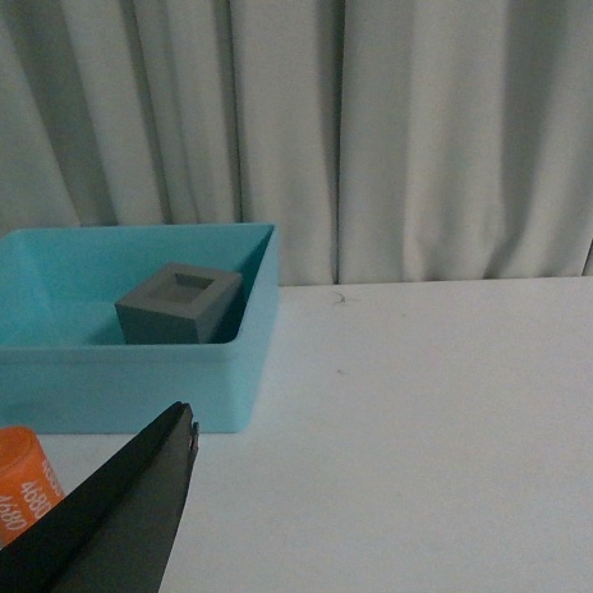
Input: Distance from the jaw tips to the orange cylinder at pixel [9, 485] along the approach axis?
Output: 14.1 centimetres
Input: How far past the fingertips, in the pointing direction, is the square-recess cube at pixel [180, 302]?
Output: 34.9 centimetres
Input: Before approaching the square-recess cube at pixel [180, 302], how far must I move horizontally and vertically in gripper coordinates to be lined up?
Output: 16.2 centimetres to the left, then 18.7 centimetres down
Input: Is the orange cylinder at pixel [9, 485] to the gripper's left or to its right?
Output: left
